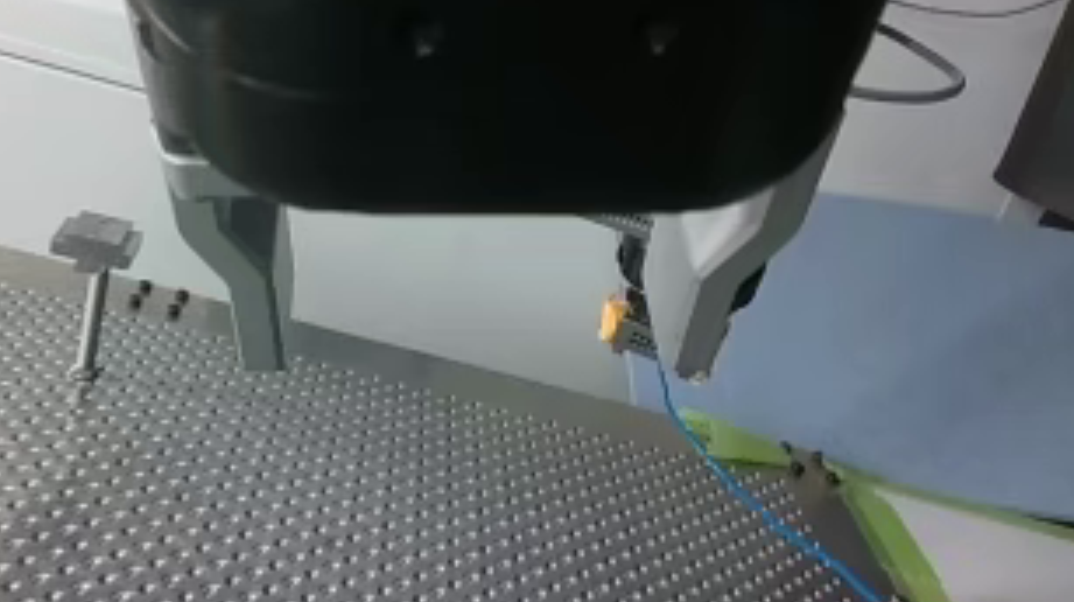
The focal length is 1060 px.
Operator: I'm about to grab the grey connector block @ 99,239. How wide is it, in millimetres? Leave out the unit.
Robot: 45
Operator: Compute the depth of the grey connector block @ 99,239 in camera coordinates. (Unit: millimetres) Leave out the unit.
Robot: 613
